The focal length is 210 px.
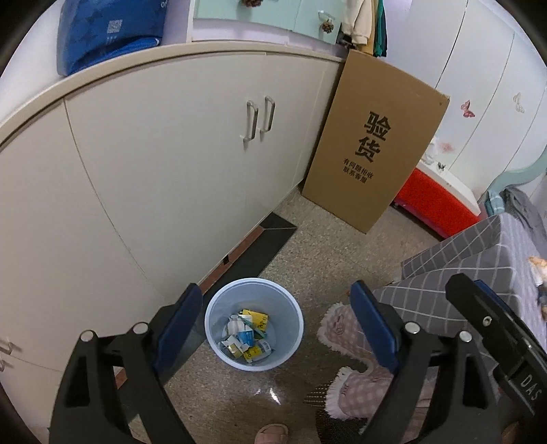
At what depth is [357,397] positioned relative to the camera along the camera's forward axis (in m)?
0.248

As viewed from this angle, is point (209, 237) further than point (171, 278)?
Yes

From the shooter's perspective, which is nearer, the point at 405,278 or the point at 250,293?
the point at 405,278

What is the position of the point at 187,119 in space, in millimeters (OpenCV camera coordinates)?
(-143, -178, 291)

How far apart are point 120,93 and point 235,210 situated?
0.500 m

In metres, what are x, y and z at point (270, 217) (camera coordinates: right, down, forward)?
(-0.019, -0.051, 1.040)

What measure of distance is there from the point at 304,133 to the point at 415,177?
30.94 inches

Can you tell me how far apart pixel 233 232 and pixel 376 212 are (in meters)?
0.708

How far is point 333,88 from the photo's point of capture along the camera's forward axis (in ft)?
2.419

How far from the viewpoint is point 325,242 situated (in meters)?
1.003

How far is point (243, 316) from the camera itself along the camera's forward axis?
0.657m

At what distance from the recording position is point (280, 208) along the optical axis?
1.092 m

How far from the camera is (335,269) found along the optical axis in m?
0.917

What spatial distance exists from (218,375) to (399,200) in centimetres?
137.6

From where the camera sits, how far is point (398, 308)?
30.9 centimetres

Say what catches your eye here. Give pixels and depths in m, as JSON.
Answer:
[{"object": "tall cardboard box", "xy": [373, 137], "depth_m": 0.752}, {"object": "red box", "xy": [434, 202], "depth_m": 1.037}, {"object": "pale blue waste bin", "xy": [219, 307], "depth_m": 0.546}, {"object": "long beige cabinet", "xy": [154, 164], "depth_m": 0.286}]

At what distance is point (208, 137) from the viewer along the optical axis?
0.361 m

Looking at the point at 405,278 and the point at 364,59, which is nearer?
the point at 405,278
